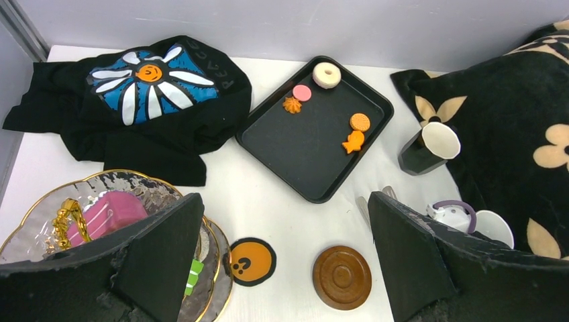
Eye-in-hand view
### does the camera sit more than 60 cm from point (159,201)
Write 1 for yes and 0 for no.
0

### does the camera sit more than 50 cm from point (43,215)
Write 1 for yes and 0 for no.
0

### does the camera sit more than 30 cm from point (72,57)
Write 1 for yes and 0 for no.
1

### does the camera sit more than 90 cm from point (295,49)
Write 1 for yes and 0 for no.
0

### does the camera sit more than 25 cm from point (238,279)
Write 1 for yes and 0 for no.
1

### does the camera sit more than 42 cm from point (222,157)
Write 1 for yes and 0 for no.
1

